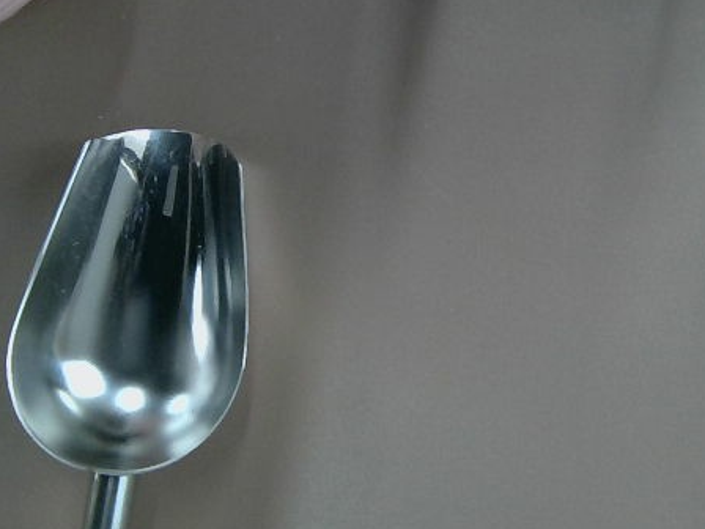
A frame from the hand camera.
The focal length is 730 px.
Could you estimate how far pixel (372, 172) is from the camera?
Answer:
about 33.1 cm
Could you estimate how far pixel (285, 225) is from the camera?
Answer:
about 33.6 cm
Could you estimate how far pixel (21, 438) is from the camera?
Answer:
about 35.1 cm
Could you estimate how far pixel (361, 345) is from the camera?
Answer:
about 33.6 cm
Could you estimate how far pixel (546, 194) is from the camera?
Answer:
about 32.6 cm
